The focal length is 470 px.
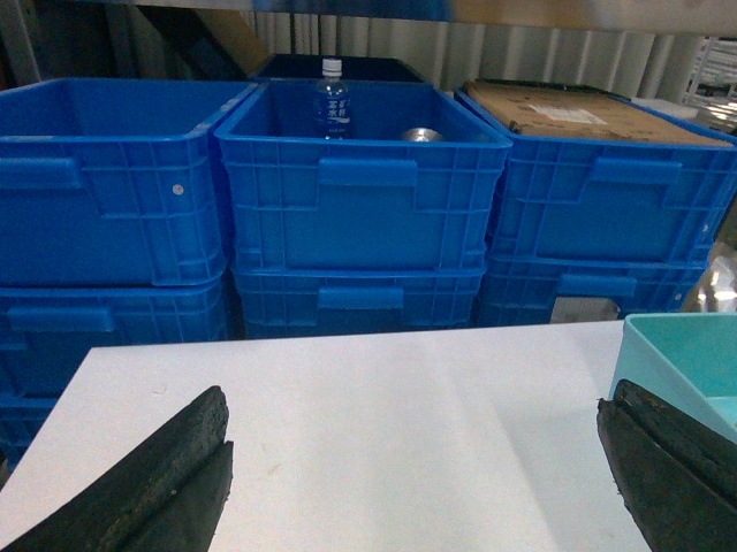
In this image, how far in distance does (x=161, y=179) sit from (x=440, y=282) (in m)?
0.328

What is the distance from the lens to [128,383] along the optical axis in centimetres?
45.8

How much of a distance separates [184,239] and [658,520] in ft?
1.567

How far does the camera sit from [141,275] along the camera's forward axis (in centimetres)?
49.7

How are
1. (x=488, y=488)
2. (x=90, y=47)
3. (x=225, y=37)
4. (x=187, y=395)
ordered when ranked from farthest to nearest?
(x=225, y=37) → (x=90, y=47) → (x=187, y=395) → (x=488, y=488)

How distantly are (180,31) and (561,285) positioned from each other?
109.0 centimetres

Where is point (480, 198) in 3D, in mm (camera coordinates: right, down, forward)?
(117, -103, 533)

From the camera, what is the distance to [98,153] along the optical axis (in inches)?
16.70

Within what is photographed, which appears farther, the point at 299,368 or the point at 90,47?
the point at 90,47

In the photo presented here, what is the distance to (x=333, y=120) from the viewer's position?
76.5cm

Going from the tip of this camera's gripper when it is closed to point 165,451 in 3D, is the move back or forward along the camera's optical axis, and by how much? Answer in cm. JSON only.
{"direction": "back", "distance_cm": 2.3}

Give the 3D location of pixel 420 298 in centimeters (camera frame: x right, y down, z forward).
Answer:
(5.3, 1.3, 58.9)

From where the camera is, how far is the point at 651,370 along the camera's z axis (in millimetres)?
370

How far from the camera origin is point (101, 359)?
0.487m

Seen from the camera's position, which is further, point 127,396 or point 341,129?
point 341,129

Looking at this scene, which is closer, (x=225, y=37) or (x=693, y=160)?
(x=693, y=160)

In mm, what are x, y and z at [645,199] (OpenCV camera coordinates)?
(334, -112, 581)

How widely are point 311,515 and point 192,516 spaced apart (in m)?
0.291

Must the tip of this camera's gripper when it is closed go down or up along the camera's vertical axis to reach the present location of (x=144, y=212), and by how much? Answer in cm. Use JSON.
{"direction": "up", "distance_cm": 9.8}

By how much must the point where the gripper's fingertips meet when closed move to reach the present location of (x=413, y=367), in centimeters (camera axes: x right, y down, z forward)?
(2.9, 6.2, 39.6)

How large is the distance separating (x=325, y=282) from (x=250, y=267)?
8.9 centimetres

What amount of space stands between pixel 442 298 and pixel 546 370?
156 mm

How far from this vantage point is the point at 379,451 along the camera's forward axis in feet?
1.311

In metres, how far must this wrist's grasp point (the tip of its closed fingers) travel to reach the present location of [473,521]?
0.296

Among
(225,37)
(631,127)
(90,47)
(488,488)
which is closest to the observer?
(488,488)

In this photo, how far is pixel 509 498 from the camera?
365 mm

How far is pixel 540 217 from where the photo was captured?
589mm
